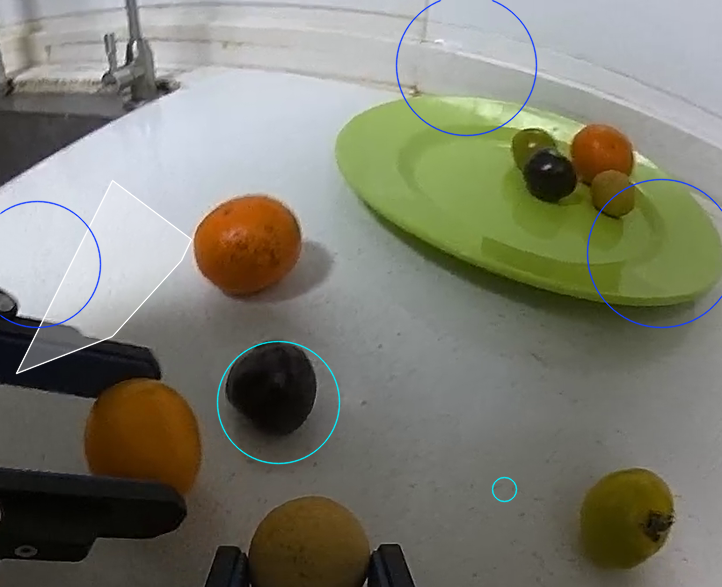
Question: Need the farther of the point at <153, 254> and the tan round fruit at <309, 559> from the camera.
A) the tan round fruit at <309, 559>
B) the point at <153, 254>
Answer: B)

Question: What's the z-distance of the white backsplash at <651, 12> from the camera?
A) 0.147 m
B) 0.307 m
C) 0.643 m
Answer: B)

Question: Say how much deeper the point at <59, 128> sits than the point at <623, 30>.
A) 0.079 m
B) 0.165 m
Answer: A)

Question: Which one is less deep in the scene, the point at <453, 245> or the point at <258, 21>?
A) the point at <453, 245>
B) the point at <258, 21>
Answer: A)

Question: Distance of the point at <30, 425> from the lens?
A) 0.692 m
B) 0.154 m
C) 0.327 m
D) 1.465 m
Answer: B)

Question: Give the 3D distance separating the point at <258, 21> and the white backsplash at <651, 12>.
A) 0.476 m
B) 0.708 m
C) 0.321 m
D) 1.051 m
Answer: C)

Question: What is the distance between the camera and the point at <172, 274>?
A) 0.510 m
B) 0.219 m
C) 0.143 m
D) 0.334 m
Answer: B)

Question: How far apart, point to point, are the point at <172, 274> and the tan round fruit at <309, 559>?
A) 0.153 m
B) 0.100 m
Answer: A)

